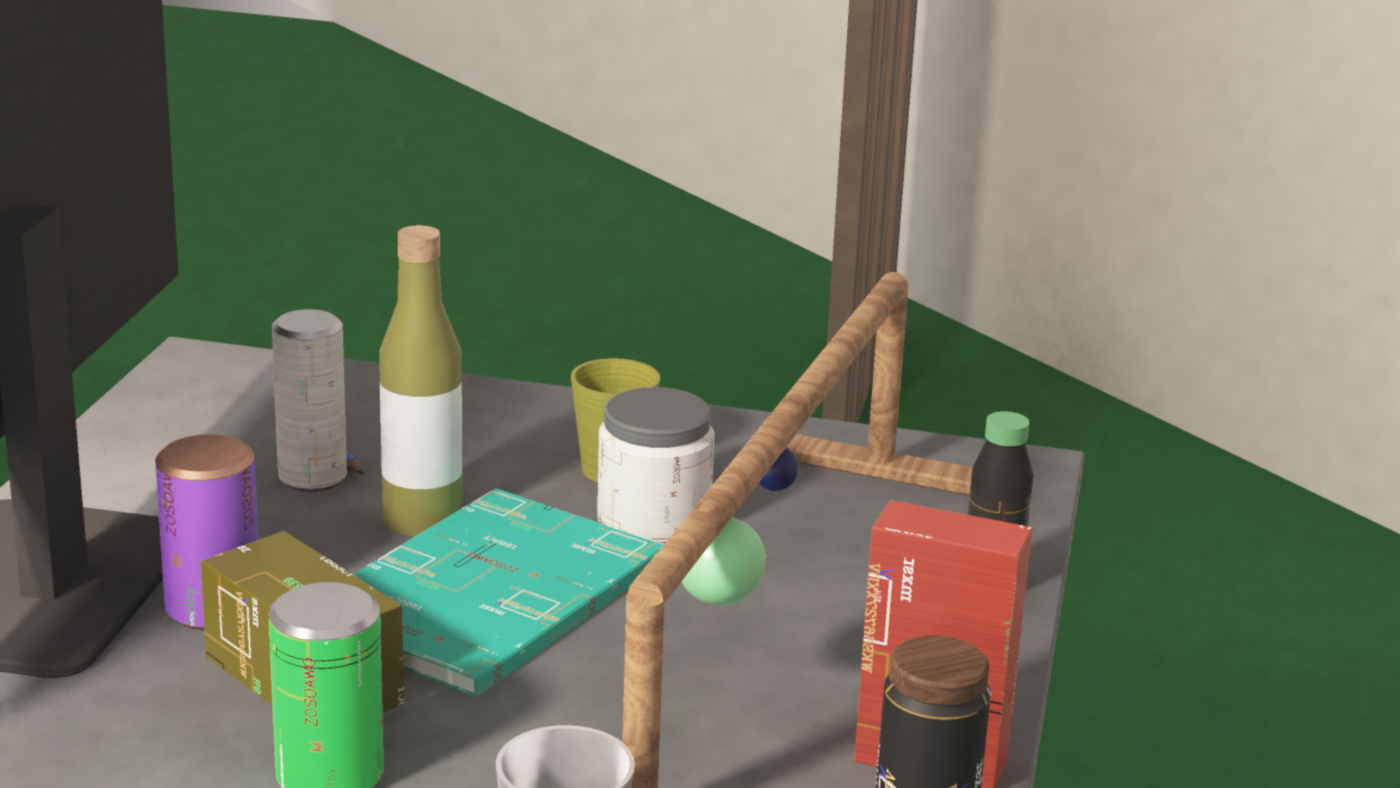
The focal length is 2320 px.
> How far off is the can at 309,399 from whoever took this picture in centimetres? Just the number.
176
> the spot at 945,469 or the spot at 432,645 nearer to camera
spot at 432,645
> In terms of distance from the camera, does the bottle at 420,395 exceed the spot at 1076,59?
No.
